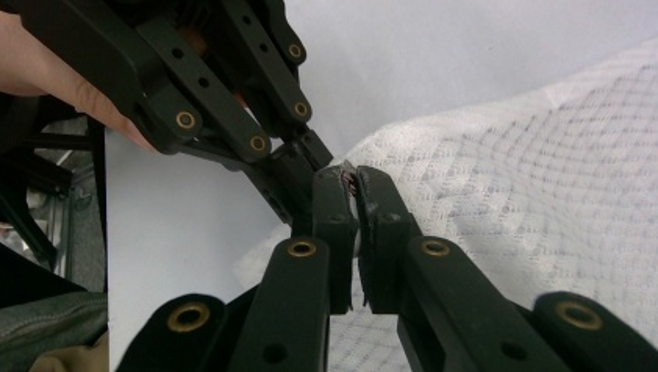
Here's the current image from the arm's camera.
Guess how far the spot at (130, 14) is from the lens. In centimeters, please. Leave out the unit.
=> 9.6
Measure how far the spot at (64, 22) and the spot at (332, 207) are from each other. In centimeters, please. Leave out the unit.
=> 8.4
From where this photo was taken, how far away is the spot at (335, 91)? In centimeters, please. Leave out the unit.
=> 20.8
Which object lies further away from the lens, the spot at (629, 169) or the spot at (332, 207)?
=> spot at (629, 169)
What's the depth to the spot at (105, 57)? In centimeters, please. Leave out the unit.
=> 9.1
